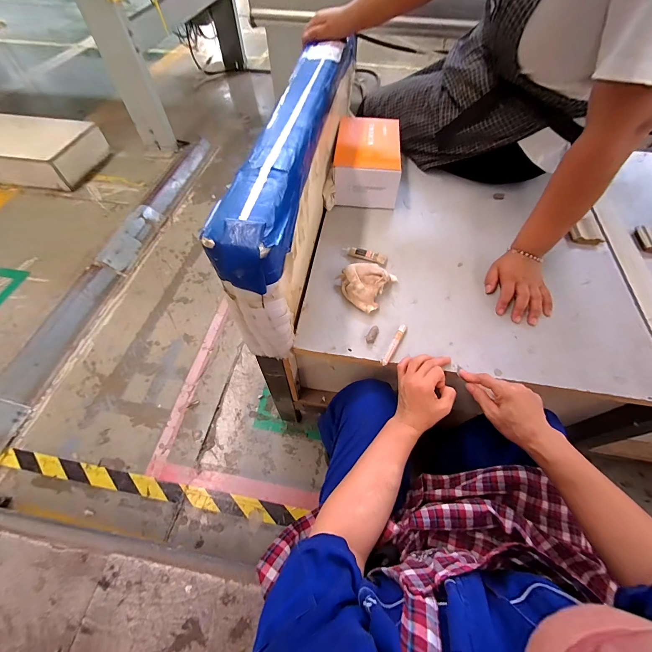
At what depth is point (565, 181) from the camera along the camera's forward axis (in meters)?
0.500

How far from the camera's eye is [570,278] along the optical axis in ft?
2.042

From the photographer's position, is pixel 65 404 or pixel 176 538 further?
pixel 65 404

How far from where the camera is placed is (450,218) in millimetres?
727

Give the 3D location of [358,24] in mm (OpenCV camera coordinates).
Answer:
(72, -663, 668)

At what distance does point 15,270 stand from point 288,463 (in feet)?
4.713

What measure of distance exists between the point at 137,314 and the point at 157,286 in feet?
0.471

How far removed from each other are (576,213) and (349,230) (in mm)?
419

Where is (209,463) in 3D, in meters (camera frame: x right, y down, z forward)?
(-0.348, 0.411, 0.909)

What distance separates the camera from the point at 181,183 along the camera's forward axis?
1.620m

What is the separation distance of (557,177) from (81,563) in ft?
3.582

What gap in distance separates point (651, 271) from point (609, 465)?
22.62 inches

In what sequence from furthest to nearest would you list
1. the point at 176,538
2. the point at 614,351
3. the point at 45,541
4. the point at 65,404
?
1. the point at 65,404
2. the point at 176,538
3. the point at 45,541
4. the point at 614,351

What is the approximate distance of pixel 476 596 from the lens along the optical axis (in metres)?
0.253

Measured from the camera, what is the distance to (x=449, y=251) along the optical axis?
0.675m

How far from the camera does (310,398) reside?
79.3 cm

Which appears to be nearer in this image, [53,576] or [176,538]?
[53,576]

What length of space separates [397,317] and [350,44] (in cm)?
68.4

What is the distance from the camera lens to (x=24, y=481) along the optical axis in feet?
2.913

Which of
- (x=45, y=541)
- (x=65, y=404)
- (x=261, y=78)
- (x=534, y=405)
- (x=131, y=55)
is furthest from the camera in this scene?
(x=261, y=78)

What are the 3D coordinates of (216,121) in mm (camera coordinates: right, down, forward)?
(-802, -1489, 2220)

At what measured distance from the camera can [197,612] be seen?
21.09 inches

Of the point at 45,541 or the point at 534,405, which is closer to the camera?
the point at 534,405
